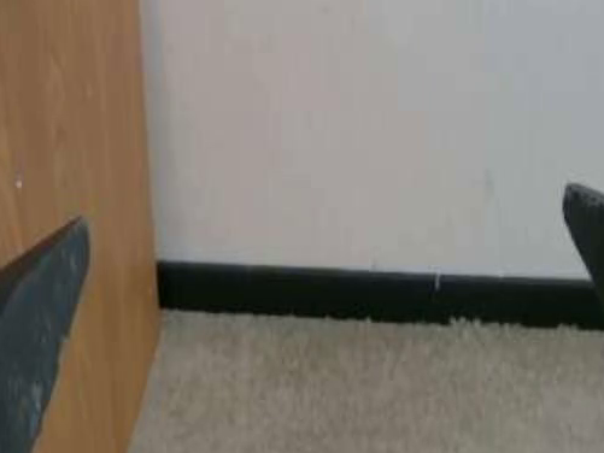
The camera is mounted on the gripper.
Input: Which is nearer to the camera, would you say: the spot at (543, 182) or the spot at (27, 17)?
Output: the spot at (27, 17)
Input: 50 inches — is the spot at (382, 53) closer than that to the camera?
Output: yep
Input: Let me know the depth of the spot at (303, 229).
Output: 28 inches
Input: Depth-wise, which is further back, the spot at (0, 427) or the spot at (385, 380)?
Output: the spot at (385, 380)
Input: Distance from the spot at (27, 17) to the spot at (0, 427)?
Output: 12 inches
Input: Range to the spot at (242, 64)?
Output: 25 inches
Input: Kindly provide the distance between the spot at (303, 229) and the spot at (385, 380).
Output: 6 inches
